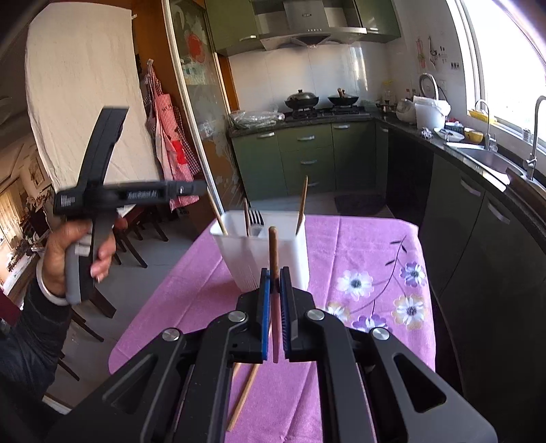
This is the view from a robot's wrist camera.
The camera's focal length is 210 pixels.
How far off is pixel (322, 173) from whoever took this picture?
1.85 meters
Straight-line distance, pixel (307, 318) to pixel (213, 185)?
1.39 meters
Need to know the nearer one: the thin brown stick at (274, 251) or pixel (142, 251).
the thin brown stick at (274, 251)
Range to pixel (307, 318)?
0.08 meters
Between pixel (278, 185) and pixel (213, 185), what's closest to the camera?
pixel (213, 185)
